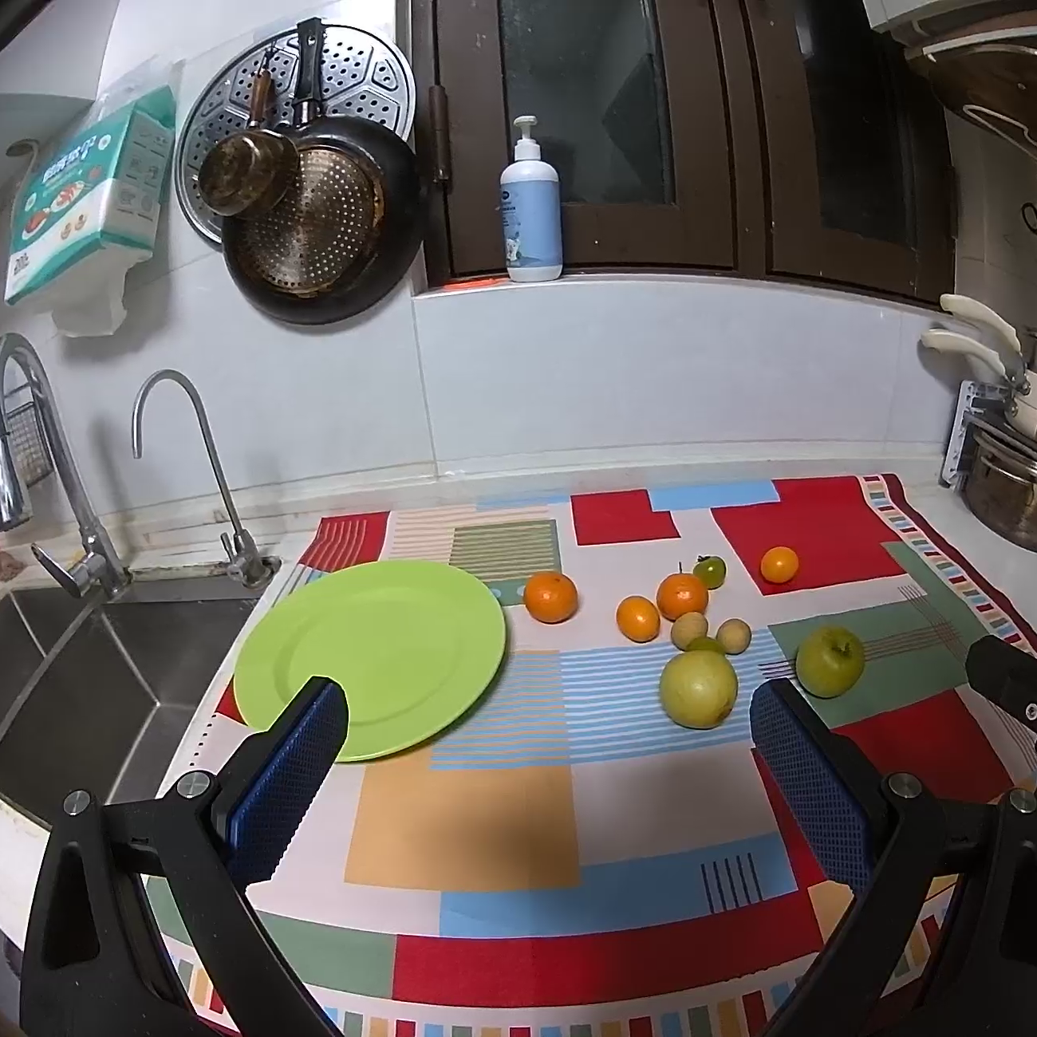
- To centre the small tangerine at pixel 780,565, which direction would be counterproductive to pan, left or right?
- left
- If the aim is to nudge the orange at pixel 551,597 so it ends up further from the small tangerine at pixel 780,565, should the gripper contact the orange at pixel 551,597 on its left or right side from the camera's perspective?
- right
- Imagine arms parked at each side of the frame. Which arm, right or left, would need to stretch less to reach the small green tomato at pixel 711,569?
- right
- To line the small green tomato at pixel 711,569 up horizontally with the orange at pixel 551,597 in the image, which way should it slide, right or left?
- left
